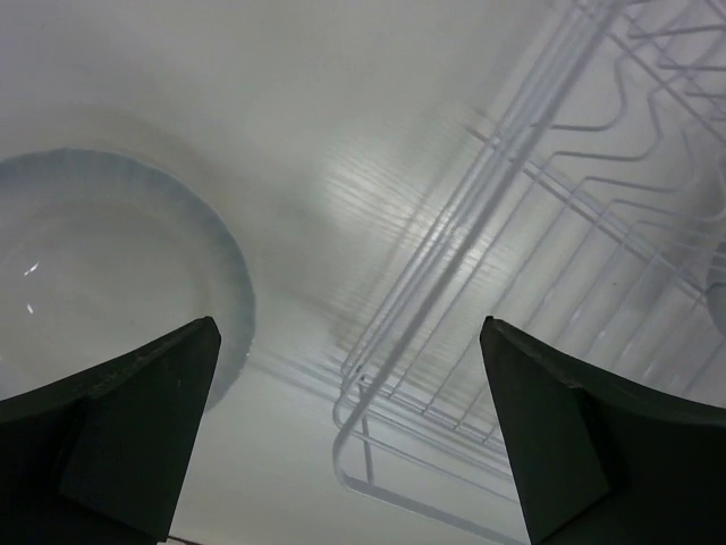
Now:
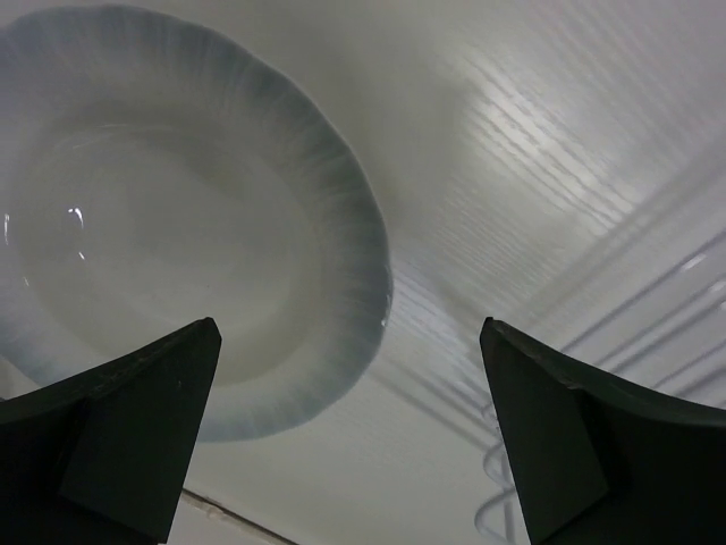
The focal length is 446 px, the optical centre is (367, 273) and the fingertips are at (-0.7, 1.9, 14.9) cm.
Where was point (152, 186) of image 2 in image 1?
[87, 249]
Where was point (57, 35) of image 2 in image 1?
[24, 170]
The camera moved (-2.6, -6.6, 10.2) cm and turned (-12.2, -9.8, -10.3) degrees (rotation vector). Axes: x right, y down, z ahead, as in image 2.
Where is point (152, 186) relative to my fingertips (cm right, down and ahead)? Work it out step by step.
In image 1: (87, 249)
Lens distortion: small
Corrected for the turn = (87, 249) rotated by (12.2, 9.8, 10.3) degrees = (191, 116)
Disparity in y = 116 − 186 = -70 px
Pixels from centre = 116 − 273 = -157 px
Depth = (focal length × move down − pixels from centre × move ahead) / disparity = (446 × (-6.6) − (-157) × 10.2) / (-70) = (-2943.6 − (-1601.4)) / (-70) = -1342.2 / (-70) = 19.2 cm
Right of the camera = (x − centre x) × depth / focal length = (152 − 367) × 19.2 / 446 = -9.3 cm
Down from the camera = (y − centre y) × depth / focal length = (186 − 273) × 19.2 / 446 = -3.7 cm
Offset = (right, down, depth) − fingertips = (-9.3, -3.7, 19.2) − (-0.7, 1.9, 14.9) = (-8.6, -5.6, 4.3) cm
If I closed now, would that point be between the fingertips? no
